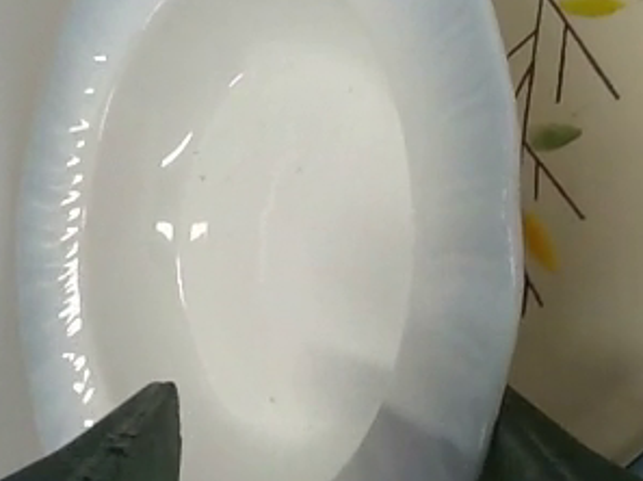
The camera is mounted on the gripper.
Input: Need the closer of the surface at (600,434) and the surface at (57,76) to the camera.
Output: the surface at (600,434)
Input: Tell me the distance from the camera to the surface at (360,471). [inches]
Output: roughly 6.0 inches
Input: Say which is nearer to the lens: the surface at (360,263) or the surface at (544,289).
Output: the surface at (544,289)
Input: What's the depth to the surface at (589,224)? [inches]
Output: roughly 6.1 inches
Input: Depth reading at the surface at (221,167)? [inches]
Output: roughly 8.6 inches
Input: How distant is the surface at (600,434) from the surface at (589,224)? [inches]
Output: roughly 1.5 inches
